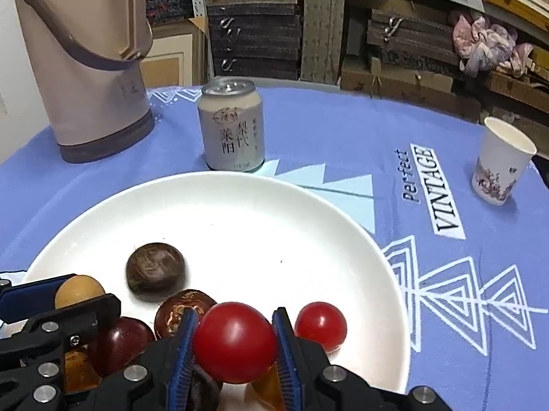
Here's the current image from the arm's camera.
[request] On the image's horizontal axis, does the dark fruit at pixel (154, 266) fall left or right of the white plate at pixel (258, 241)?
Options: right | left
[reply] left
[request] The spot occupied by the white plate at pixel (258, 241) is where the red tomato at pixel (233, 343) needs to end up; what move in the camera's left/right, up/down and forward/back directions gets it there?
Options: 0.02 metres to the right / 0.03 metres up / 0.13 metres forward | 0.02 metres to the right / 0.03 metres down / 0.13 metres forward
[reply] 0.02 metres to the right / 0.03 metres up / 0.13 metres forward
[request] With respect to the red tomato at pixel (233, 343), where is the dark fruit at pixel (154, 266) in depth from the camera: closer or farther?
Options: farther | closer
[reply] farther
